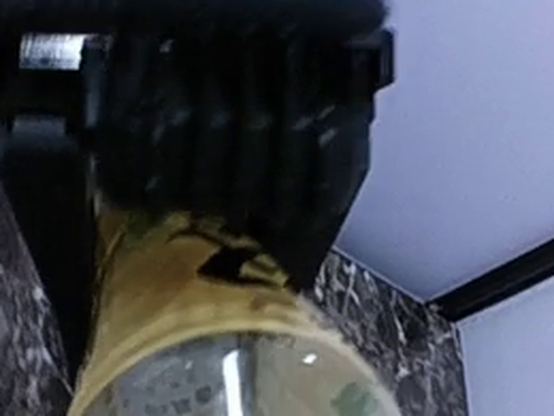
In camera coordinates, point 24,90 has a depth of 0.154 m.
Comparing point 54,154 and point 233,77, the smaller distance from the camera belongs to point 233,77.
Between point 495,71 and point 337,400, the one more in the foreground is point 337,400.
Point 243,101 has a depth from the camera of 0.087 m.
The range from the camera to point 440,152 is 0.697 m.
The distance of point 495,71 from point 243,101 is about 0.573 m.
